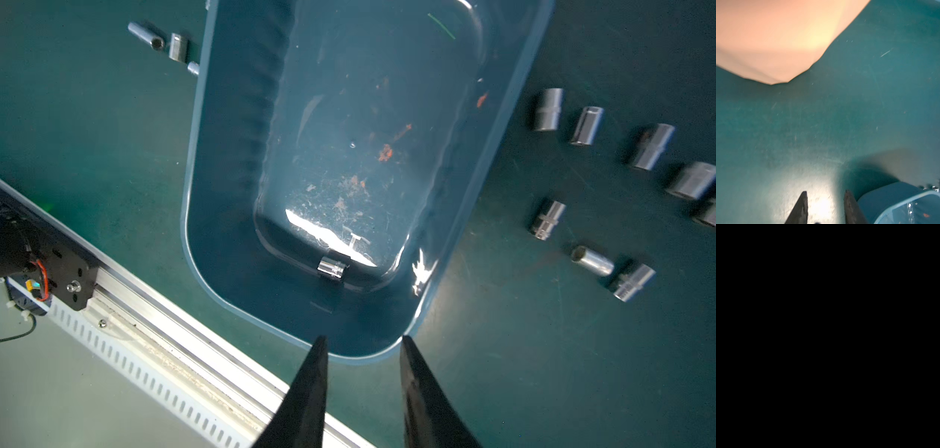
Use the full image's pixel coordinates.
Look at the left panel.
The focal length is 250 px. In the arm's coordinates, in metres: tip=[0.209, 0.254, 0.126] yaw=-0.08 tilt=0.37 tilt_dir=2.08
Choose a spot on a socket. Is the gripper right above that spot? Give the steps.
Socket: at (331, 268)
Going straight down, the gripper lands at: (387, 262)
Offset right in the image ≈ -0.044 m
Offset up in the image ≈ -0.005 m
Image right, in the arm's axes = (cos(yaw), sin(yaw)) = (cos(-0.08), sin(-0.08)) = (0.997, -0.080)
Image up, in the arm's axes = (-sin(yaw), cos(yaw)) = (0.080, 0.997)
Move = offset right × image right + offset up × image up = -0.044 × (0.997, -0.080) + (-0.005) × (0.080, 0.997) = (-0.044, -0.001) m
Goal = tip + move = (0.209, 0.254) + (-0.044, -0.001) = (0.165, 0.253) m
Length of the move = √((-0.044)² + (-0.001)²) = 0.044 m
Lined up (within 0.02 m)? 0.044 ≥ 0.02, so no
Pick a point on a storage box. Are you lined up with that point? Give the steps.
Storage box: at (229, 154)
Going straight down, the gripper lands at: (387, 262)
Offset right in the image ≈ -0.106 m
Offset up in the image ≈ 0.078 m
Image right, in the arm's axes = (cos(yaw), sin(yaw)) = (cos(-0.08), sin(-0.08)) = (0.997, -0.080)
Image up, in the arm's axes = (-sin(yaw), cos(yaw)) = (0.080, 0.997)
Move = offset right × image right + offset up × image up = -0.106 × (0.997, -0.080) + 0.078 × (0.080, 0.997) = (-0.099, 0.086) m
Goal = tip + move = (0.209, 0.254) + (-0.099, 0.086) = (0.110, 0.340) m
Length of the move = √((-0.099)² + 0.086²) = 0.131 m
Lined up (within 0.02 m)? 0.131 ≥ 0.02, so no
